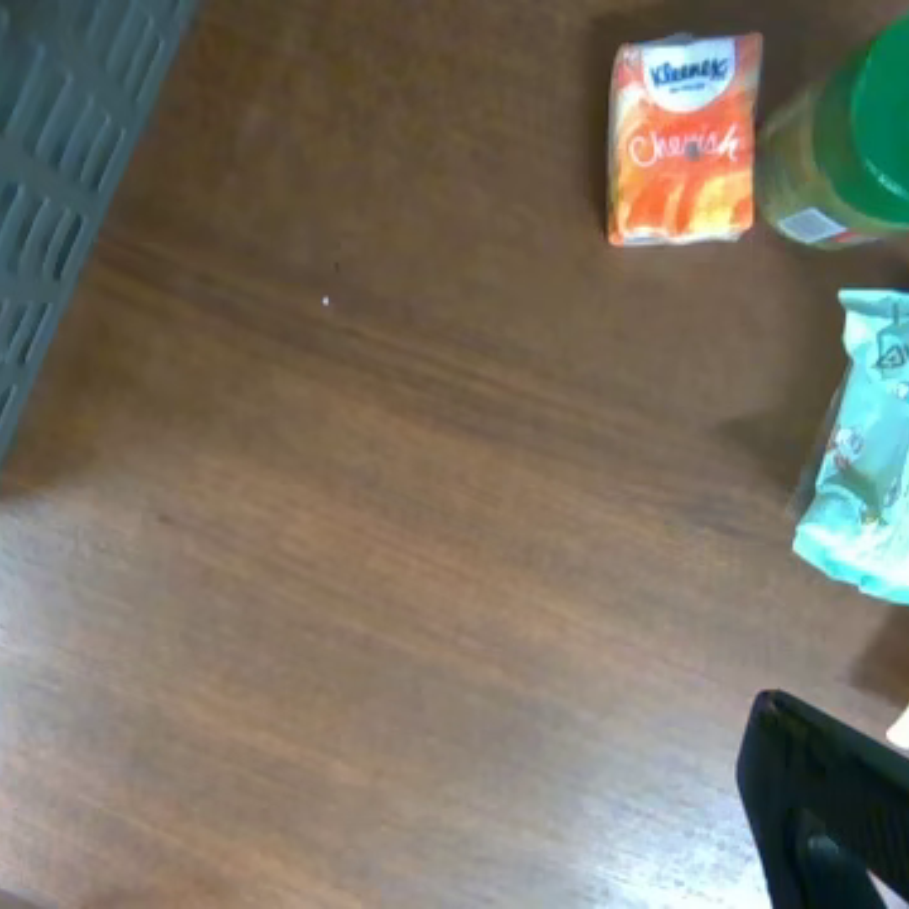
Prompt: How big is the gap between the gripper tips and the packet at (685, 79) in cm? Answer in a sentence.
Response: The packet at (685, 79) is 31.4 cm away.

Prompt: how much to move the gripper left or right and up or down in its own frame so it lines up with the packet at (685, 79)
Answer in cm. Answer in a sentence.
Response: You'd move 13.2 cm right and 6.5 cm up.

